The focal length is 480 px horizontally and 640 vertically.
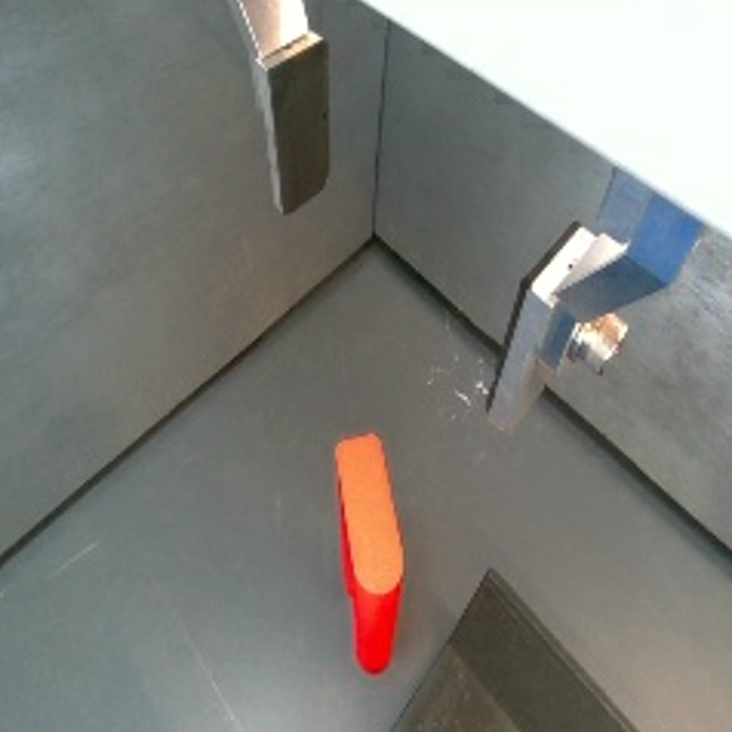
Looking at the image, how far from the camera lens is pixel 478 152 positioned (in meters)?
0.365

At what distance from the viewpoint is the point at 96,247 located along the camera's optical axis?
0.301 metres

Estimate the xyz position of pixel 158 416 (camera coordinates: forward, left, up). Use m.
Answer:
(0.325, 0.141, -0.026)

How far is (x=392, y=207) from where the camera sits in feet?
1.333

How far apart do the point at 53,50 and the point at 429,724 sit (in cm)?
35.5

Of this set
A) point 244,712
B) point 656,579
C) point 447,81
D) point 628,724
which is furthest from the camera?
point 447,81

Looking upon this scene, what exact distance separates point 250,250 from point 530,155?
0.682 feet

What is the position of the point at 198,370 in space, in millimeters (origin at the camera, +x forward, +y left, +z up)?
(339, 118, -3)

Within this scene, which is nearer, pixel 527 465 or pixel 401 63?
pixel 527 465

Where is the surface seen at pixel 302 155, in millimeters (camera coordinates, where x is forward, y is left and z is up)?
(150, 19, 49)

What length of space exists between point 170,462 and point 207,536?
2.00 inches

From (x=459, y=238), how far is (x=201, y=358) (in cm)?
20.4

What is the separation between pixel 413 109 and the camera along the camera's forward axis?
0.394m

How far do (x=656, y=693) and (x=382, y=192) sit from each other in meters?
0.322

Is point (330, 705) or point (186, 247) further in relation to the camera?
point (186, 247)

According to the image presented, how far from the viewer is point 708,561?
11.38 inches

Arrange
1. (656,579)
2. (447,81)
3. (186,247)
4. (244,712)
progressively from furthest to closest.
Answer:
(447,81) → (186,247) → (656,579) → (244,712)

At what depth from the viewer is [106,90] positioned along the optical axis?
0.300 m

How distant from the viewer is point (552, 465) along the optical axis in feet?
1.047

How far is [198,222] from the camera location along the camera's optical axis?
33.4 centimetres

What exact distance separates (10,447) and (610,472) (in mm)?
375

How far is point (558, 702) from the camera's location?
22.9cm

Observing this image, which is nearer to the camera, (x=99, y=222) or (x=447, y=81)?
(x=99, y=222)
